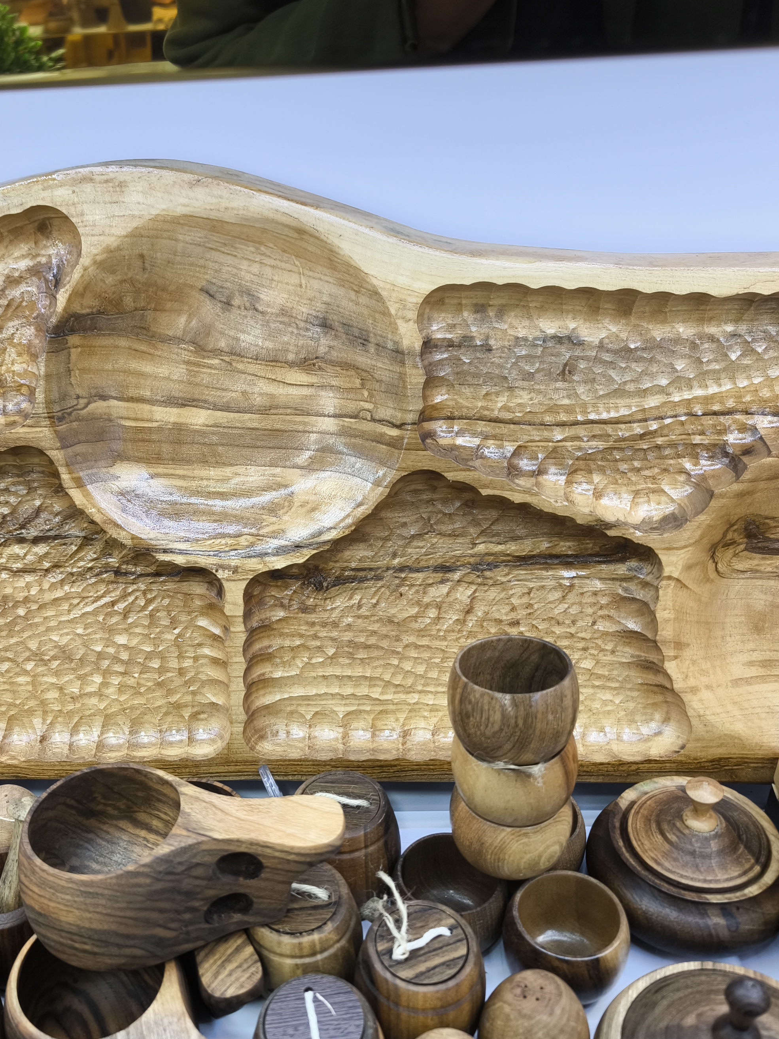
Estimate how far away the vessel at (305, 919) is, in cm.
56.0
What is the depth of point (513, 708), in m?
0.530
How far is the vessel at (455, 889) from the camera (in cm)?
58.6
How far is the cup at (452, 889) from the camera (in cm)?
58.6
